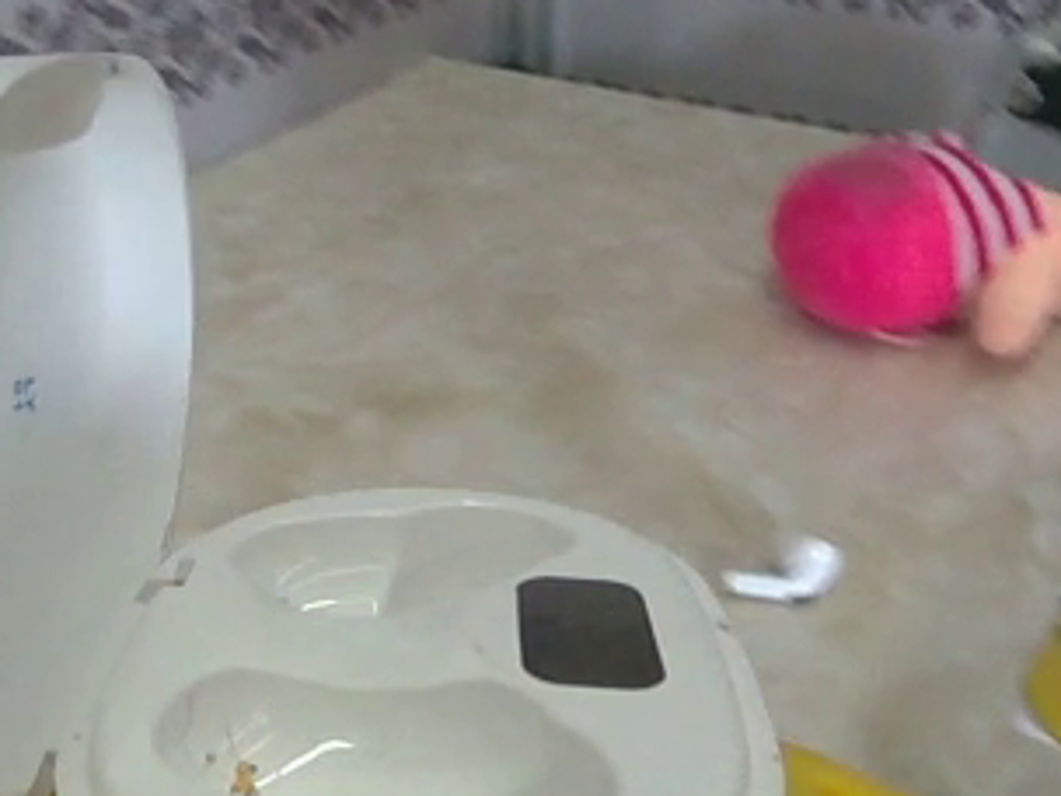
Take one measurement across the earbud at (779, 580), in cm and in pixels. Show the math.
Actual span: about 3.1 cm
Edge pixels: (738, 599), (840, 553)
Span in the image = sqrt((840 - 738)^2 + (599 - 553)^2) = 112 px
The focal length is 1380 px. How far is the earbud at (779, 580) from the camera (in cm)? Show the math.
Depth = focal length * actual span / span in the image = 1380 * 3.1 / 112 = 38.2 cm
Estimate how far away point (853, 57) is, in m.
0.781
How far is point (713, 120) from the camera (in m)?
0.728
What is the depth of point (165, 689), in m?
0.076
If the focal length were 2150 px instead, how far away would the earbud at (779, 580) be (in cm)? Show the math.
Depth = focal length * actual span / span in the image = 2150 * 3.1 / 112 = 59.5 cm
